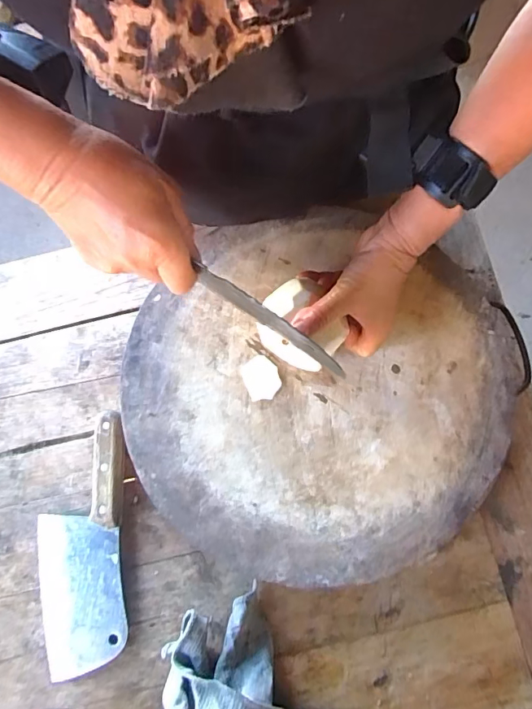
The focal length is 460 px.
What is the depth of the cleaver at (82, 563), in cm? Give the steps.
Opposite edges: (99, 416), (103, 666)
True size ≈ 22.8 cm
Size in the image = √((103 - 99)² + (666 - 416)²) = 250 px
Distance = focal length × true size / size in the image = 460 × 22.8 / 250 = 42.0 cm
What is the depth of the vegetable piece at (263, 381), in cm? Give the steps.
Opposite edges: (253, 357), (271, 400)
True size ≈ 4.3 cm
Size in the image = √((271 - 253)² + (400 - 357)²) = 47 px
Distance = focal length × true size / size in the image = 460 × 4.3 / 47 = 42.1 cm
